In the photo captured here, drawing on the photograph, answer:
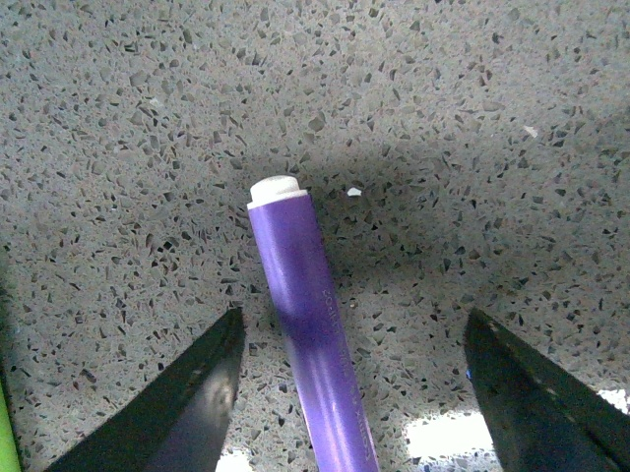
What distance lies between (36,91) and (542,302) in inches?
5.74

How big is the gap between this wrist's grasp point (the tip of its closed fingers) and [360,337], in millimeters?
6

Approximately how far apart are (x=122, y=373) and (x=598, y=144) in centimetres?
14.0

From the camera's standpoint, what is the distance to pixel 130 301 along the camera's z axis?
0.352 feet

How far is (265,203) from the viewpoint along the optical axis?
0.303ft

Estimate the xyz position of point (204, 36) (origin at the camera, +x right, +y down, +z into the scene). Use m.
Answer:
(-0.029, -0.053, 0.101)

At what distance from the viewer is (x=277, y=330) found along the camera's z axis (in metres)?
0.106

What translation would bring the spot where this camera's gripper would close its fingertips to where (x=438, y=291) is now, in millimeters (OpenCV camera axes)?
(24, -8, 1)

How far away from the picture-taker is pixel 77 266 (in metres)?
0.107

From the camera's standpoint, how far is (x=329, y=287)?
0.319 feet

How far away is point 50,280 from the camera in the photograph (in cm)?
10.8

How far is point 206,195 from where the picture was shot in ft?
0.341

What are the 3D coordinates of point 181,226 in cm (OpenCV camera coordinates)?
(-3.6, -0.4, 10.5)

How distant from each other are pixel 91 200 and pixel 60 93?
3.0 centimetres

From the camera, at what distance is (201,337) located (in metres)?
0.089

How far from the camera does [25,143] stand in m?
0.106

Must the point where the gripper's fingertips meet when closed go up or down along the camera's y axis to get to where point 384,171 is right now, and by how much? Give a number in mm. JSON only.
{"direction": "up", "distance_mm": 39}

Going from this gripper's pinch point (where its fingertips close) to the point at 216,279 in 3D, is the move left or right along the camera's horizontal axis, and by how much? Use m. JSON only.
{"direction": "left", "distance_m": 0.035}

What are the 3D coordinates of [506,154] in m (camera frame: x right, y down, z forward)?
(0.049, -0.022, 0.099)

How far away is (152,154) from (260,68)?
37 millimetres

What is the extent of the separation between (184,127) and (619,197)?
0.113 m
